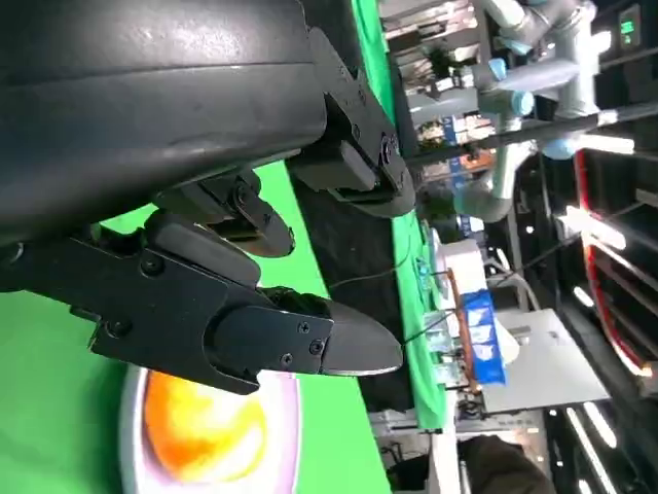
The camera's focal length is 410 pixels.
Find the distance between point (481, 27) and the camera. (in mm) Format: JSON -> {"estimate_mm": 4502}
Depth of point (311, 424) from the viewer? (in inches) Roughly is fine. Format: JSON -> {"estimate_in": 17}
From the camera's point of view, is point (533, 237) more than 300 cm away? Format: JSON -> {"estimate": true}
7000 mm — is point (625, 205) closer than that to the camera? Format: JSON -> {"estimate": true}
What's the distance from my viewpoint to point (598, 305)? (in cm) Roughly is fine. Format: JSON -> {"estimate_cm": 560}
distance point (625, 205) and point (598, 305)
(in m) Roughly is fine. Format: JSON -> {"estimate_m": 1.42}
